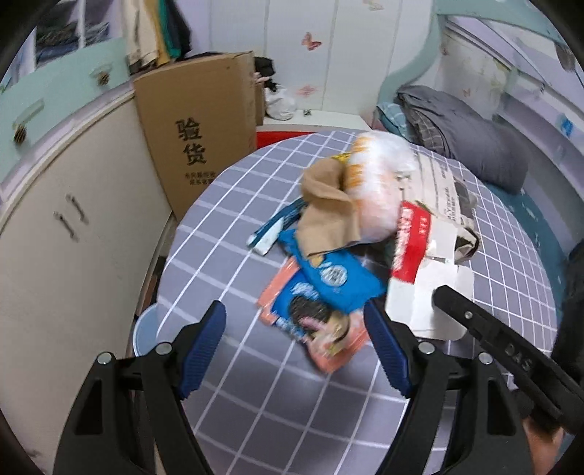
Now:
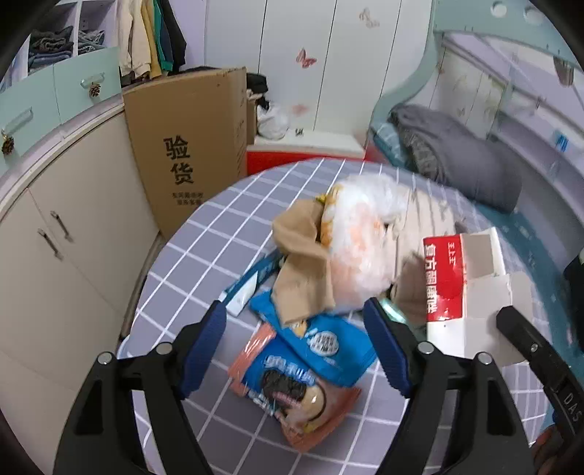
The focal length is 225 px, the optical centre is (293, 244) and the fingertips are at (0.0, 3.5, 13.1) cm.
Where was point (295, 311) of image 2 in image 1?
[318, 245]
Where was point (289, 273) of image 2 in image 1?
[315, 214]
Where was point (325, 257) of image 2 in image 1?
[349, 200]
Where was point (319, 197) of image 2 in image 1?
[337, 157]
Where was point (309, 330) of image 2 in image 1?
[324, 262]
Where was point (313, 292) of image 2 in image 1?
[337, 229]
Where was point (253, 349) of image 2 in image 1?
[280, 281]
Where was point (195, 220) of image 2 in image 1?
[221, 181]
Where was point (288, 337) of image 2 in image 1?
[308, 269]
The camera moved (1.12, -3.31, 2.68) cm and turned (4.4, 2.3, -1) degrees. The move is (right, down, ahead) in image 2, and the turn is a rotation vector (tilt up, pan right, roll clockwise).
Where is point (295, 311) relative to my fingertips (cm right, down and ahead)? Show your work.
Match in image 1: (318, 245)
Lens distortion: small
Without the rotation = (318, 245) rotated by (-4.4, -2.3, 1) degrees = (309, 263)
Shift in y = 263 - 311 = -48 px
Pixels from centre = 263 - 244 = 19 px
Depth = (focal length * move down - pixels from centre * move ahead) / shift = (225 * (-3.31) - 19 * 2.68) / (-48) = (-744.75 - 50.92) / (-48) = -795.67 / (-48) = 16.6 cm
Right of the camera: about 0.2 cm
Down from the camera: about 5.1 cm
From the fingertips = (right, down, depth) - fingertips = (0.2, 5.1, 16.6) - (0.0, 3.5, 13.1) = (0.2, 1.6, 3.5) cm
Would the fingertips close on that exact spot? no
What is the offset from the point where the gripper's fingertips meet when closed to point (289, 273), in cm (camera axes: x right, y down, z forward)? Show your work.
Match in image 1: (315, 214)
Lens distortion: small
Without the rotation = (315, 214) rotated by (-4.4, -2.3, 1) degrees = (306, 232)
Shift in y = 232 - 273 = -41 px
Pixels from centre = 232 - 244 = -12 px
Depth = (focal length * move down - pixels from centre * move ahead) / shift = (225 * (-3.31) - (-12) * 2.68) / (-41) = (-744.75 - (-32.16)) / (-41) = -712.59 / (-41) = 17.4 cm
Right of the camera = (x - centre x) * depth / focal length = (289 - 293) * 17.4 / 225 = -0.3 cm
Down from the camera = (y - centre y) * depth / focal length = (273 - 244) * 17.4 / 225 = 2.2 cm
From the fingertips = (right, down, depth) - fingertips = (-0.3, 2.2, 17.4) - (0.0, 3.5, 13.1) = (-0.3, -1.3, 4.3) cm
Would the fingertips close on that exact spot? no
